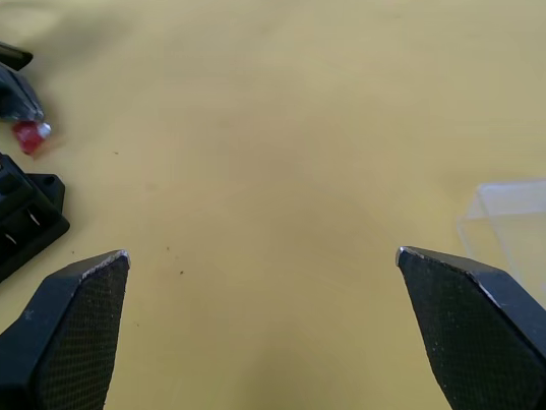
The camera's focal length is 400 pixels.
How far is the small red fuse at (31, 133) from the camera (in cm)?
21.9
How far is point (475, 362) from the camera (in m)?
0.071
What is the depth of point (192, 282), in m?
0.157
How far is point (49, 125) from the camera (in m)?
0.219
